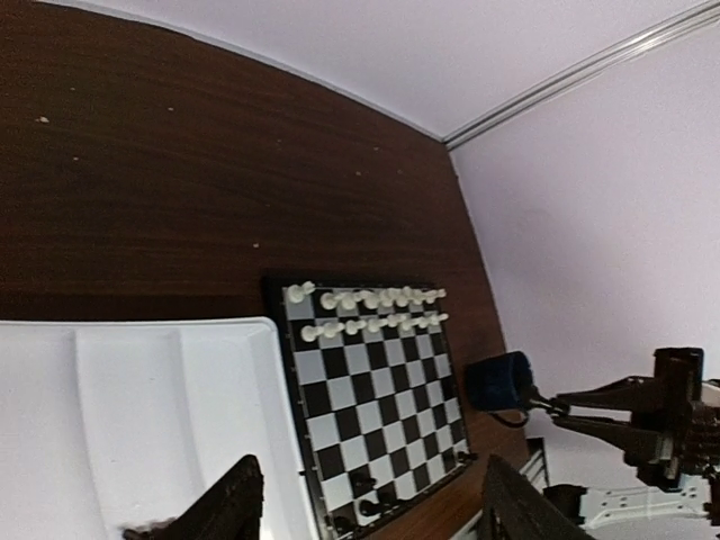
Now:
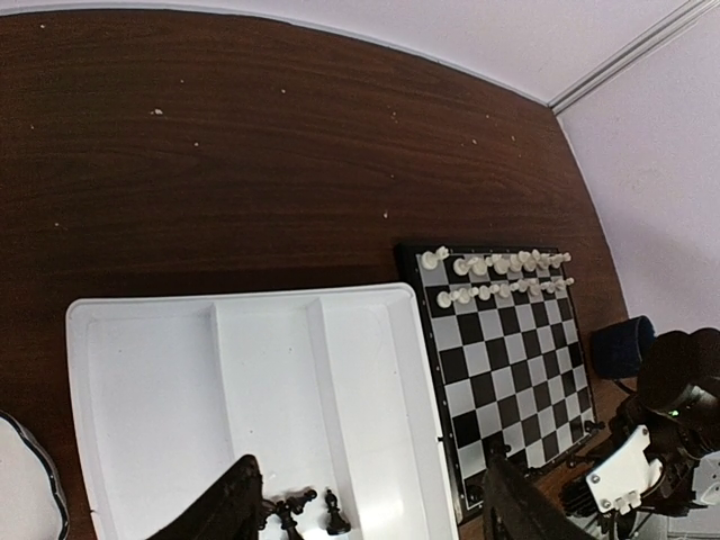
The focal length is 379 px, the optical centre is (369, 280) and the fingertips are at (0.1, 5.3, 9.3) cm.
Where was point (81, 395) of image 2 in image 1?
out of view
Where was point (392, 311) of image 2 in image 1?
[253, 344]
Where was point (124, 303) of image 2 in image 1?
out of view
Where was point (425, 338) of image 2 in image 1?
[286, 372]
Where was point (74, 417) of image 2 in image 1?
out of view
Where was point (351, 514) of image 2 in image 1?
out of view
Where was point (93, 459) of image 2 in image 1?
out of view
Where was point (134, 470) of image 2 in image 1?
out of view
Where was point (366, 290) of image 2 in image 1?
[226, 323]
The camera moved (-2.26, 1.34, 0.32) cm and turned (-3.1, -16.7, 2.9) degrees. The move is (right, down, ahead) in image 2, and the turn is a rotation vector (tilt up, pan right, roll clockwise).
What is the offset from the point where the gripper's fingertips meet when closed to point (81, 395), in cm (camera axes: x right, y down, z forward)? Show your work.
In image 1: out of view, so can't triangulate
Depth ≈ 18.9 cm
Right of the camera ≈ -18.6 cm
Down from the camera ≈ 7.4 cm
From the fingertips = (right, down, depth) - fingertips = (-18.6, 7.4, 18.9) - (0.1, 5.3, 9.3) = (-18.7, 2.1, 9.6) cm
Between the fingers? no
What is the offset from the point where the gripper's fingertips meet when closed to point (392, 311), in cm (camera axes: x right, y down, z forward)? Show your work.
In image 1: (253, 344)
Lens distortion: too large to triangulate
Depth ≈ 34.2 cm
Right of the camera = (x - centre x) · depth / focal length = (392 - 369) · 34.2 / 379 = 2.1 cm
Down from the camera = (y - centre y) · depth / focal length = (311 - 280) · 34.2 / 379 = 2.8 cm
From the fingertips = (right, down, depth) - fingertips = (2.1, 2.8, 34.2) - (0.1, 5.3, 9.3) = (2.0, -2.5, 24.9) cm
Between the fingers? no
